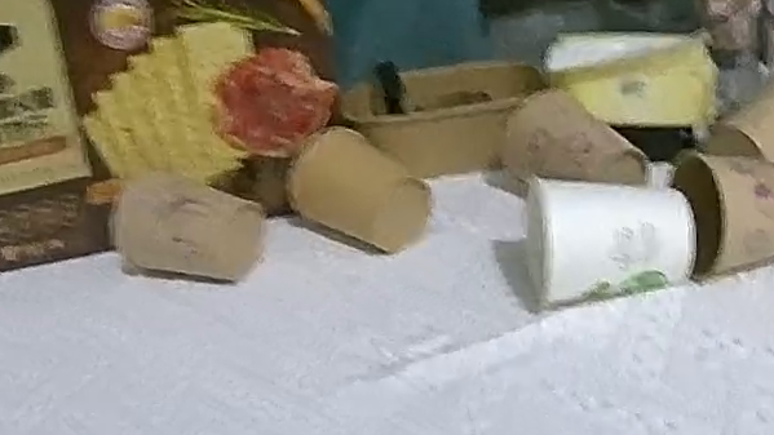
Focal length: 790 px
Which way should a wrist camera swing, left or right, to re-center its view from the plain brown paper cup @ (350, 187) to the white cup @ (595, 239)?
right
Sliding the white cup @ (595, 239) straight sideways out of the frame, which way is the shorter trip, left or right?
right
